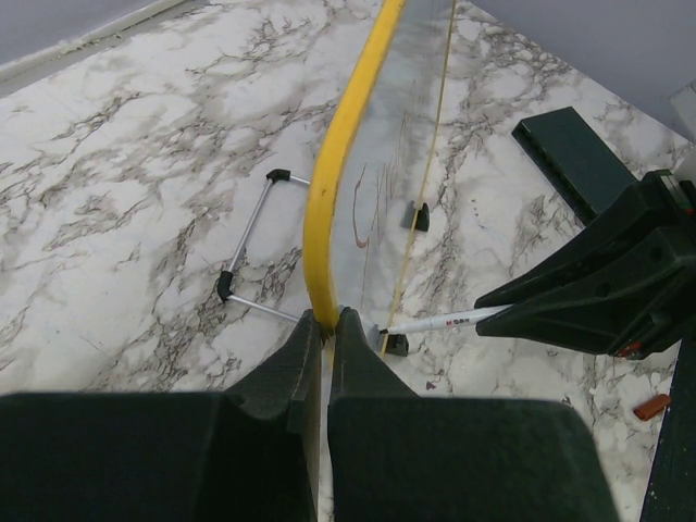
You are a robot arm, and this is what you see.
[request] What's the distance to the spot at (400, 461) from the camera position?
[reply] about 3.1 centimeters
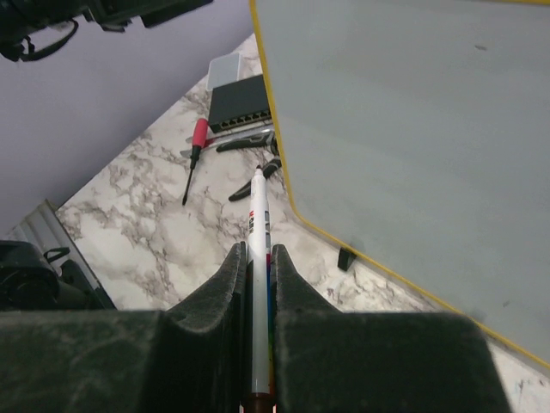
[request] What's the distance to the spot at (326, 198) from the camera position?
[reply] about 36.4 centimeters
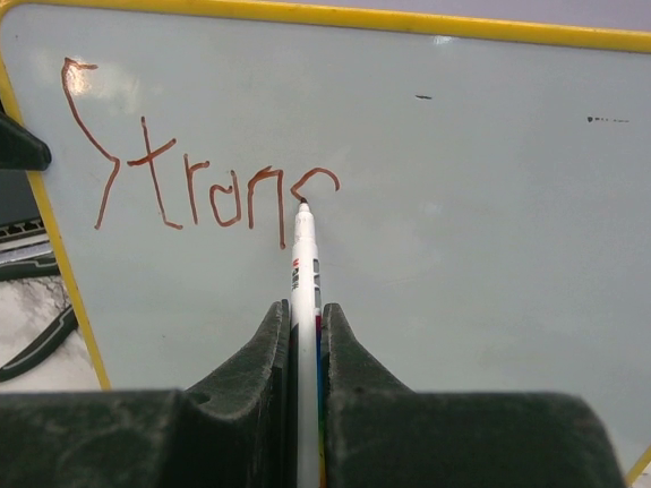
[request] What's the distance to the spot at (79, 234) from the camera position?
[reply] about 22.2 centimeters
